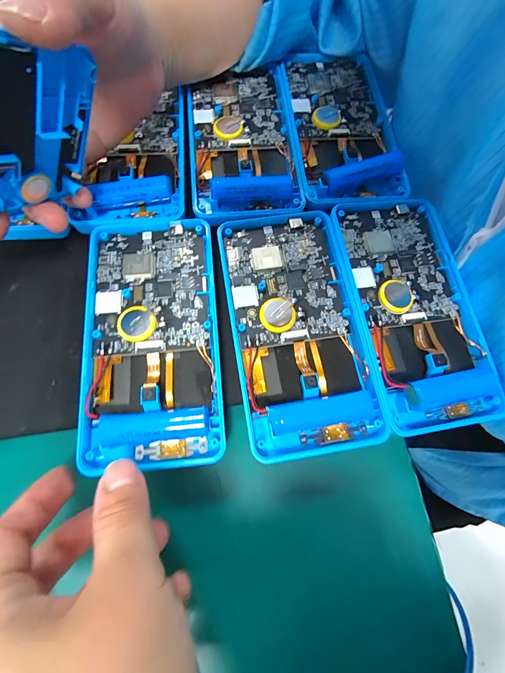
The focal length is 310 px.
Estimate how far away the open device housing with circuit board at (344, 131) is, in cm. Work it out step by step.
Edge pixels: (329, 59), (358, 203)
True span ≈ 10.3 cm
Span in the image = √((358 − 329)² + (203 − 59)²) = 147 px
Distance from the camera = focal length × true span / span in the image = 310 × 10.3 / 147 = 21.7 cm
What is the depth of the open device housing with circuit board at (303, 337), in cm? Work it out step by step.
Edge pixels: (282, 215), (323, 455)
True span ≈ 13.6 cm
Span in the image = √((323 − 282)² + (455 − 215)²) = 243 px
Distance from the camera = focal length × true span / span in the image = 310 × 13.6 / 243 = 17.3 cm
